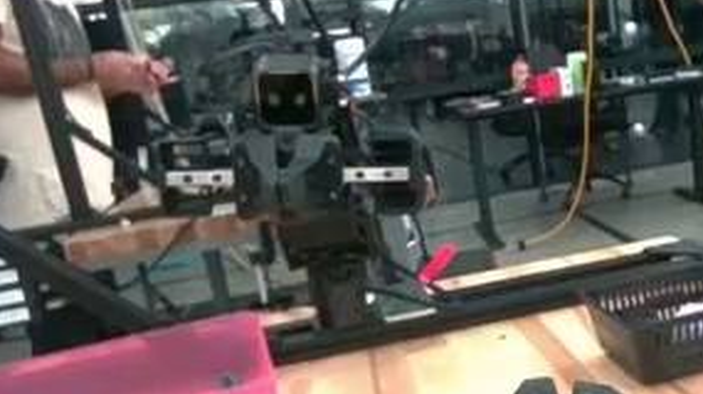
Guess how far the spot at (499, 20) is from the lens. 4.39 metres
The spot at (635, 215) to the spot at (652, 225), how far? 0.24 metres
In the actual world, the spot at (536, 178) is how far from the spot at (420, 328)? 3.90 metres
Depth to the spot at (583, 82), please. 4.00 metres
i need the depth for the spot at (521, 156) 4.52 metres
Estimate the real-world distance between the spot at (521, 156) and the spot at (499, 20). 0.74 metres
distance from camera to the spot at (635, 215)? 4.14 metres
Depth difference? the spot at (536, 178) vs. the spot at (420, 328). 3.77 metres
